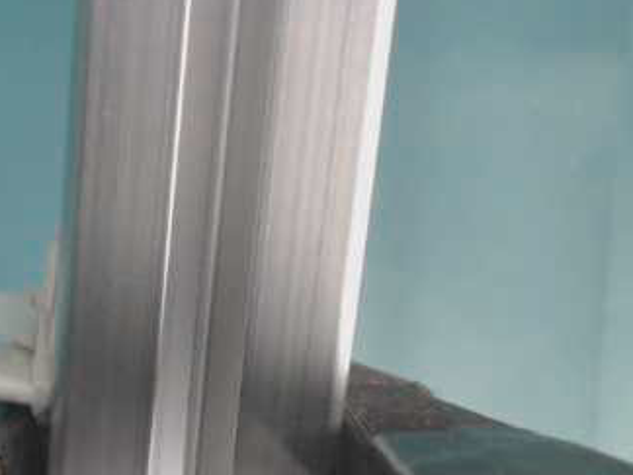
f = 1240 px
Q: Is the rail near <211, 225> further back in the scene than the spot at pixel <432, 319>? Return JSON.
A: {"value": false}
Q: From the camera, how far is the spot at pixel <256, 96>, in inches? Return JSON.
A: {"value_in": 4.3}
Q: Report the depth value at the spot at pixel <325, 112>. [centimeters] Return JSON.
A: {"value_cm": 10.9}
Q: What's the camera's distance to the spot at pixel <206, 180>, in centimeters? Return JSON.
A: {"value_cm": 10.9}
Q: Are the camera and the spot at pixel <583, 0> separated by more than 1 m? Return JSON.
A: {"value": false}
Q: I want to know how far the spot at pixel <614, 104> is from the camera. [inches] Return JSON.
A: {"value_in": 18.7}
